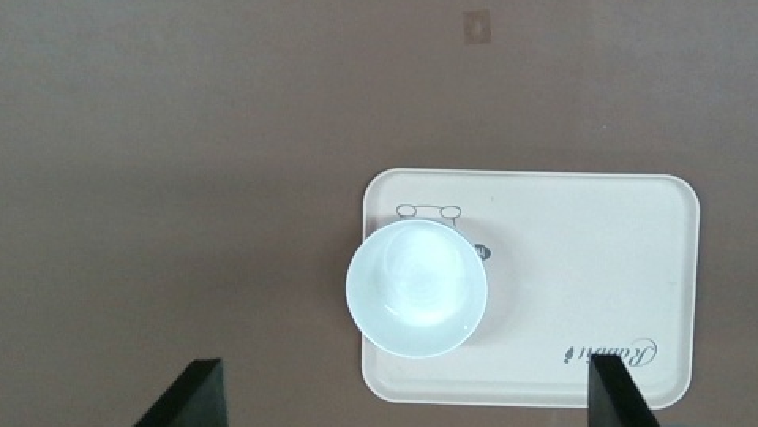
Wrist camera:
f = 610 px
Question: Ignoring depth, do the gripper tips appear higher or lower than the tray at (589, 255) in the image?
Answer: Lower

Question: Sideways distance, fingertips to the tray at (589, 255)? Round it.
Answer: Right 14 cm

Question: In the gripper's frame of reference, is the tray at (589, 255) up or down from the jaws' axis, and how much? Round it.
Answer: Down 8 cm

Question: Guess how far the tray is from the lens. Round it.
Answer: Around 56 cm

